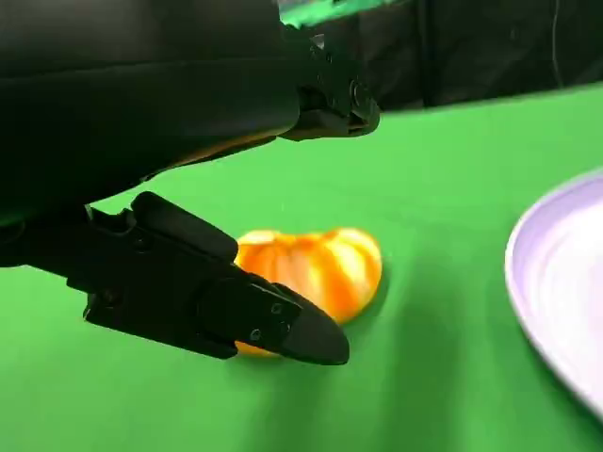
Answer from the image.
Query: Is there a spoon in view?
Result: No, no spoon is visible.
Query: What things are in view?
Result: Black gripper, orange ridged object, pale purple dish, green surface
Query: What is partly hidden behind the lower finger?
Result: A rounded orange object with pale stripes is partly hidden behind it.
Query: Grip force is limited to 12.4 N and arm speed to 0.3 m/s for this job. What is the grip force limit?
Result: The grip force limit is 12.4 N.
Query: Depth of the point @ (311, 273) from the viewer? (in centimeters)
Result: about 18.8 cm
